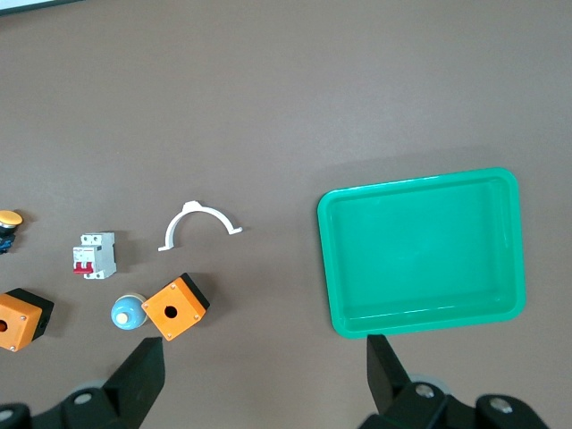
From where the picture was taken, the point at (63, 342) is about 654 millimetres away.
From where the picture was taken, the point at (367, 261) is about 613 millimetres away.
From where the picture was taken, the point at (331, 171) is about 598 millimetres away.
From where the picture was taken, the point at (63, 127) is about 606 millimetres away.
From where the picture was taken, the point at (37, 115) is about 606 millimetres away.
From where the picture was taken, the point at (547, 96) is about 570 millimetres away.
